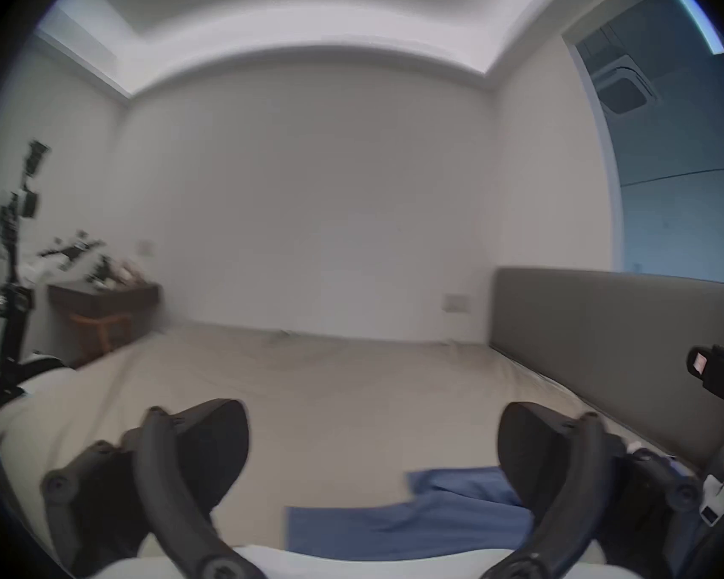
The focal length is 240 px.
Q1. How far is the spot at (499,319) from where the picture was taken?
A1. 1.30 m.

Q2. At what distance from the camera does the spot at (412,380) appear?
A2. Its depth is about 0.90 m.

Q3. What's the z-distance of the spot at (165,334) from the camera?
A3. Looks like 1.02 m.

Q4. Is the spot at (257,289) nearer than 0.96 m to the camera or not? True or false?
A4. false

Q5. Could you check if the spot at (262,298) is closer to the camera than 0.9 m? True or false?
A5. false

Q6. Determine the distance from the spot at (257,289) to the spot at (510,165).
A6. I get 1.77 m.

